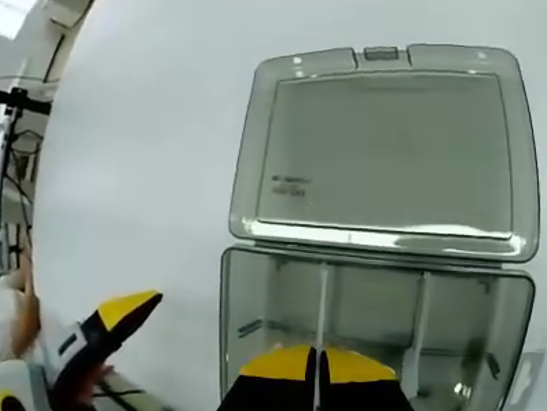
Operator: The divider at pixel x=319, y=301 or the point at x=92, y=219: which one is nearer the camera?
Robot: divider at pixel x=319, y=301
Operator: So is the point at x=374, y=161 further from the camera than 31 centimeters, would you say?
Robot: No
Operator: Is the point at x=128, y=278 at less than 10 centimeters from the camera?
Robot: No
Operator: Determine whether the point at x=396, y=297 is positioned at a distance of less than 7 centimeters from the camera.
Robot: No
Operator: How far are the divider at pixel x=319, y=301 and the point at x=374, y=161 from each other in centimeters? Number only.
Robot: 9.3
